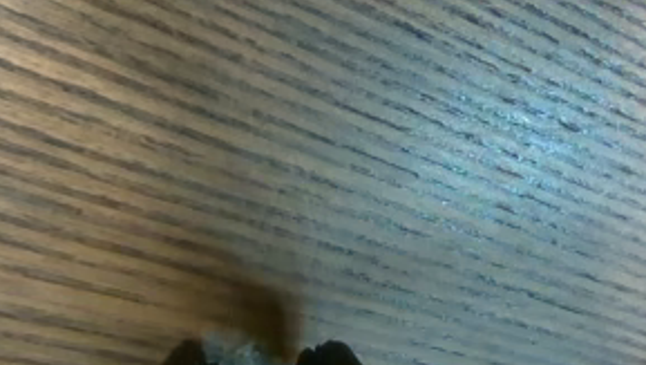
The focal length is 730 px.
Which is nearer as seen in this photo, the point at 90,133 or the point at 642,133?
the point at 90,133

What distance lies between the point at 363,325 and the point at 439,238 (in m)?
0.017

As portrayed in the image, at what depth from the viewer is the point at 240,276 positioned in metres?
0.096

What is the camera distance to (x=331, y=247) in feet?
0.326

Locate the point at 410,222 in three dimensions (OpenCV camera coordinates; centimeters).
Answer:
(1.2, 0.5, 10.2)

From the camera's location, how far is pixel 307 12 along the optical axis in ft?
0.276

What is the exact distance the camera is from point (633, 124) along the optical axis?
0.109 m

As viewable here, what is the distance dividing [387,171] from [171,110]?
30 mm

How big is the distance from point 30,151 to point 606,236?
0.086 metres

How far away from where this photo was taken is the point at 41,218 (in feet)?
0.272

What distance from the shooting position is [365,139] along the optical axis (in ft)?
0.309

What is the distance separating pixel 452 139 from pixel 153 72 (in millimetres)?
41

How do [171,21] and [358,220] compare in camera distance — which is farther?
[358,220]

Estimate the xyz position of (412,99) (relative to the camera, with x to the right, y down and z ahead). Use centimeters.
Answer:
(1.1, -1.1, 9.4)

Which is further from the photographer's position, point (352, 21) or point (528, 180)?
point (528, 180)

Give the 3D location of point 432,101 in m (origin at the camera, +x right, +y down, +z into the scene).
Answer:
(0.014, -0.011, 0.096)

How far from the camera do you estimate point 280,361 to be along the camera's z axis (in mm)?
105

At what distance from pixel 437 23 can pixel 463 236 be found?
0.032 m

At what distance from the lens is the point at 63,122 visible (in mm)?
79

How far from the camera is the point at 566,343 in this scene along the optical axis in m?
0.124

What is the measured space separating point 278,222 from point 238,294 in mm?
11
